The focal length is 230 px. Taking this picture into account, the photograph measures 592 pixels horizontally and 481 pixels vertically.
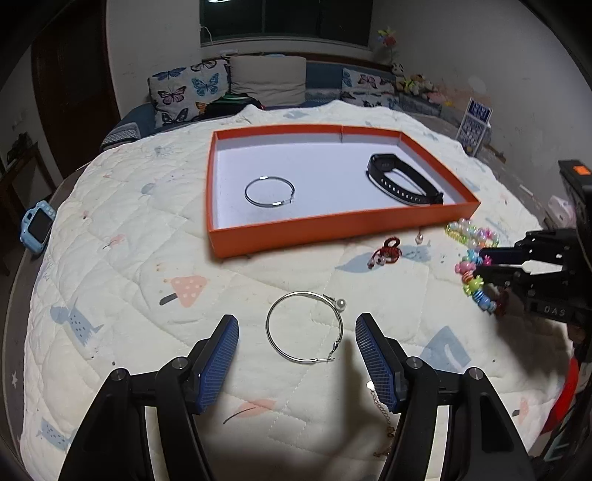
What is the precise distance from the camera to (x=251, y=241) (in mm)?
162

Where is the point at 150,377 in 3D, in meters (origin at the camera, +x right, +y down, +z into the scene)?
(-0.055, 0.045, 0.064)

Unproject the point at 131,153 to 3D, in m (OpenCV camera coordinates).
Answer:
(-0.297, -0.187, 0.297)

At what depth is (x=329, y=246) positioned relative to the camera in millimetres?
183

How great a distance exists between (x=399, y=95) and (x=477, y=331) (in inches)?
97.28

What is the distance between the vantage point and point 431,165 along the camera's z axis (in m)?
0.273

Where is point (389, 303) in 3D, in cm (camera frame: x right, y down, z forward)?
(6.7, 3.3, 15.4)

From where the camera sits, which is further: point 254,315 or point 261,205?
point 261,205

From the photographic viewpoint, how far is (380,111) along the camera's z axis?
1.494 feet

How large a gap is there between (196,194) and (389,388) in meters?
0.234

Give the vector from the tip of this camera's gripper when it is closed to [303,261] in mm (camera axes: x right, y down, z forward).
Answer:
(5, -32, 42)

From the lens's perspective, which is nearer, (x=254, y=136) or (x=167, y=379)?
(x=167, y=379)

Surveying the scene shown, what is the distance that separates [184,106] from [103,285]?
1.645 meters

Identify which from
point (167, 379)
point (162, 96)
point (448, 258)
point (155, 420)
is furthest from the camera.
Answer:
point (162, 96)

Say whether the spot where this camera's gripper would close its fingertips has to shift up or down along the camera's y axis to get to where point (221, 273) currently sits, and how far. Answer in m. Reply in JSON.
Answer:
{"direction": "up", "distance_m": 0.022}

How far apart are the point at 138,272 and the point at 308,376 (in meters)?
0.153

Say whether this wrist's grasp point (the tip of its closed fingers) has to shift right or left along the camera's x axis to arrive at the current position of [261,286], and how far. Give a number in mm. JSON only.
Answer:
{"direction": "left", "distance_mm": 24}

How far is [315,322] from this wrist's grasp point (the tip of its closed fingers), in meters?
0.020

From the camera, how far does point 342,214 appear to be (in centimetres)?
16.3

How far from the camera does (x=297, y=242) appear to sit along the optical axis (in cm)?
17.7

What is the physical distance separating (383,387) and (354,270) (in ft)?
0.342

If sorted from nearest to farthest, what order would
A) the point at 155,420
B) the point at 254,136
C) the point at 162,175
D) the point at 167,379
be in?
the point at 167,379 → the point at 155,420 → the point at 162,175 → the point at 254,136

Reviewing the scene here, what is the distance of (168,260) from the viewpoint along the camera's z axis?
16.4 cm

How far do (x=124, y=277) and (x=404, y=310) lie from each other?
8.90 inches

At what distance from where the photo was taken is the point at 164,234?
0.183 m

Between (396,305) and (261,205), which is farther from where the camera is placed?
(261,205)

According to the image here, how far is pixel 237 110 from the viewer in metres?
1.181
